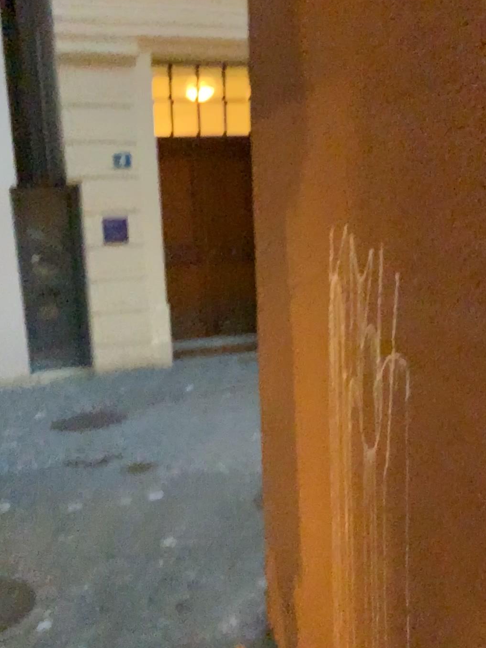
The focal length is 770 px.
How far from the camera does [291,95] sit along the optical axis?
228cm

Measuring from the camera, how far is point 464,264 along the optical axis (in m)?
1.36

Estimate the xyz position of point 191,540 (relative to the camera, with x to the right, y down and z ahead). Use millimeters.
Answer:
(-279, 1166, 4087)

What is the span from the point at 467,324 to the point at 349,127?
70 cm

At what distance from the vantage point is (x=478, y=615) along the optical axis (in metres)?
1.37

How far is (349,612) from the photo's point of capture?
208cm

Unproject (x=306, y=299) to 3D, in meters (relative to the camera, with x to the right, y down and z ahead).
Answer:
(0.19, -0.07, 2.28)

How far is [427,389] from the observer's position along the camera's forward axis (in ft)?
5.00

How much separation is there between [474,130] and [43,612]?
293 cm

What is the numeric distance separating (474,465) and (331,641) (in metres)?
1.15

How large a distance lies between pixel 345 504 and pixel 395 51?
44.5 inches

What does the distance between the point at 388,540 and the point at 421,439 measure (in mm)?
327

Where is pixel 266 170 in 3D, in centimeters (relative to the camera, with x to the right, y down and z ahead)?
(8, -50, 254)

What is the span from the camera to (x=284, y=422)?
8.44 feet

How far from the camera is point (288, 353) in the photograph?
2.48 meters

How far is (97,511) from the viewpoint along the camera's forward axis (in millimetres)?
4604

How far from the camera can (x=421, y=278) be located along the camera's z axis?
1.53m
